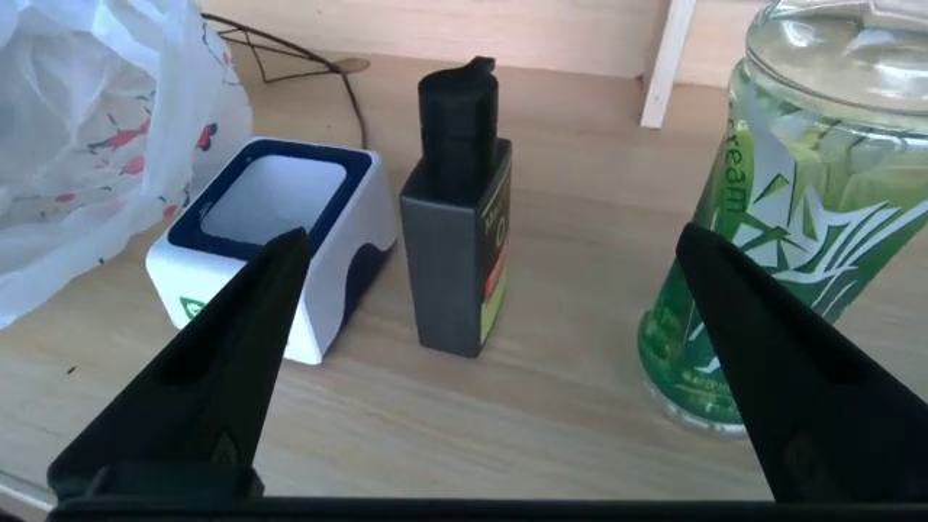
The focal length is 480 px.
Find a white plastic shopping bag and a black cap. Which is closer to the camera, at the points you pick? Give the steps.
White plastic shopping bag: at (87, 131), depth ≈ 45.8 cm
Black cap: at (458, 122), depth ≈ 17.4 cm
Comparison: 17.4 < 45.8
Answer: black cap
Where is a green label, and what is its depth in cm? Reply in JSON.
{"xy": [790, 248], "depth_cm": 14.3}
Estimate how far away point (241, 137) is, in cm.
40.4
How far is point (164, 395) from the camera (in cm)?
7.2
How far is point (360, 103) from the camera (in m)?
0.49
